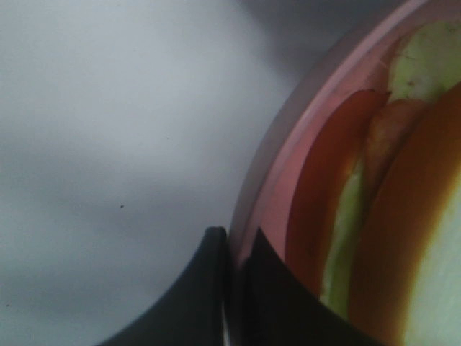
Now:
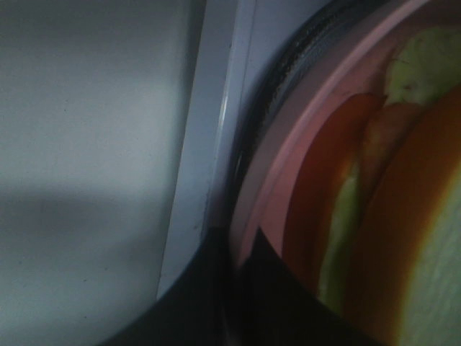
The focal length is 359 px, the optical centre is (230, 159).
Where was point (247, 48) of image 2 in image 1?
out of view
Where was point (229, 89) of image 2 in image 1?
out of view
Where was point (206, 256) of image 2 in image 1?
on the gripper
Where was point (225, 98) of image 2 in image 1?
out of view
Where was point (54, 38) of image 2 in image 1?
out of view
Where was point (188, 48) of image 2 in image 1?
out of view
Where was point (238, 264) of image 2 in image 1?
on the gripper
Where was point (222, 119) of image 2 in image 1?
out of view
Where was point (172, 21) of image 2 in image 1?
out of view
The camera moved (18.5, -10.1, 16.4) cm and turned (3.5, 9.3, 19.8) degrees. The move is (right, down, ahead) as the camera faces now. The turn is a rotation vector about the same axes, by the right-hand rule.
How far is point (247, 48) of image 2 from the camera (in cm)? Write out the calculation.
Same point in image 1: out of view, so can't triangulate
Depth ≈ 15.6 cm
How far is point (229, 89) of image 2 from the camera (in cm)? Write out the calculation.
Same point in image 1: out of view, so can't triangulate
Depth ≈ 15.2 cm
